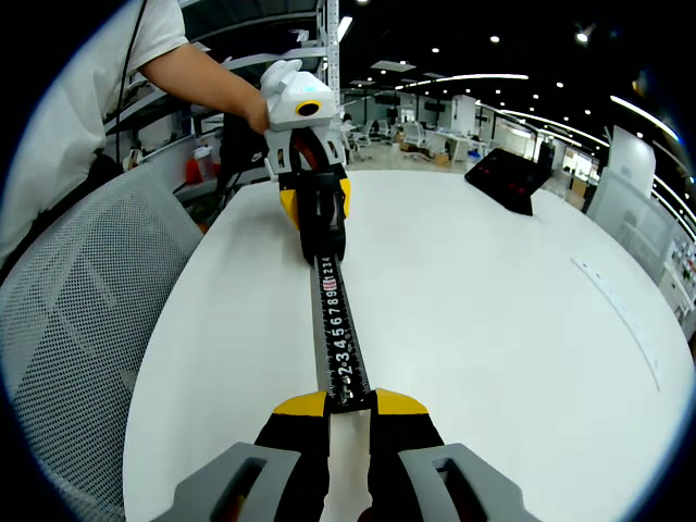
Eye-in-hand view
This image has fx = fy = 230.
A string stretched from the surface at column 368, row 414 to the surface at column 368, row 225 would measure 23cm.
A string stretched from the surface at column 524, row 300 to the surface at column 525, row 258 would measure 9cm.
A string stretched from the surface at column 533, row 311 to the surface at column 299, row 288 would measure 23cm.
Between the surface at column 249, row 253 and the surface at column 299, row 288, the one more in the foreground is the surface at column 299, row 288.
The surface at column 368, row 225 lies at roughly 29cm from the camera.
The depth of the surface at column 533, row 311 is 18cm.
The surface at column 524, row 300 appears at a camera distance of 19cm.
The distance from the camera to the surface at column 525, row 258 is 25cm.
